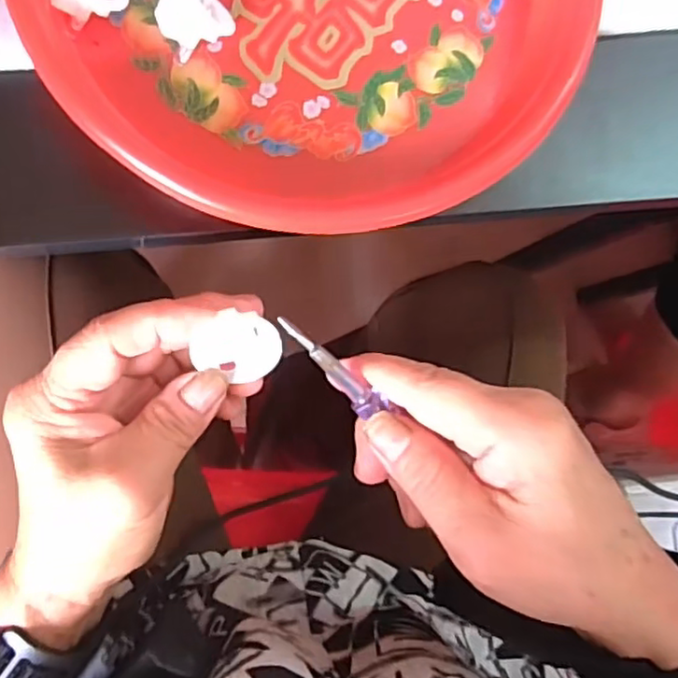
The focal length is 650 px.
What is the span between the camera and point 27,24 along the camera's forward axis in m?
0.226

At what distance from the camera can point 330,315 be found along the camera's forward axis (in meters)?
1.049

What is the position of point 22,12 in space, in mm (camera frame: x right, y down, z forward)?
(-119, -122, 226)

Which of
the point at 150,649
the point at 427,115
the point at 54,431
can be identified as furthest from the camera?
the point at 427,115

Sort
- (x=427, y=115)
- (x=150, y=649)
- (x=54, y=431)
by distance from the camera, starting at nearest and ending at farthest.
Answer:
(x=54, y=431) < (x=150, y=649) < (x=427, y=115)

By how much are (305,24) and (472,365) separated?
0.262 m

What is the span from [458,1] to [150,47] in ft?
0.450

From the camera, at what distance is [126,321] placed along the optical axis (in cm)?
21.6

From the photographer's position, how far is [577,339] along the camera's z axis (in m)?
1.132

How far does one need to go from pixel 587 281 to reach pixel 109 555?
3.456 ft

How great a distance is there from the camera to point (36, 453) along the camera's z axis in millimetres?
209

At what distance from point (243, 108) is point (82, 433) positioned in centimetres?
14.8

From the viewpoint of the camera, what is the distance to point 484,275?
490mm

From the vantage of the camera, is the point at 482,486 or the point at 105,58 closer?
the point at 482,486

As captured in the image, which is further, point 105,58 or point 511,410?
point 105,58

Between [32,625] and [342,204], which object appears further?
[342,204]

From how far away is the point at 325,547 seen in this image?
393mm

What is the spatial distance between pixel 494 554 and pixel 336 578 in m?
0.175

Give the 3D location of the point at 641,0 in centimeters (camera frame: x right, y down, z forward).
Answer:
(20.0, -23.1, 48.7)

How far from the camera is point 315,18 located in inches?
11.03

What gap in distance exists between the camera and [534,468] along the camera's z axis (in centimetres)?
21.6

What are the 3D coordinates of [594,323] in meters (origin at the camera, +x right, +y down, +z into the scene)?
(0.400, -0.023, 1.136)

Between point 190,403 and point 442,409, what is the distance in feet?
0.296
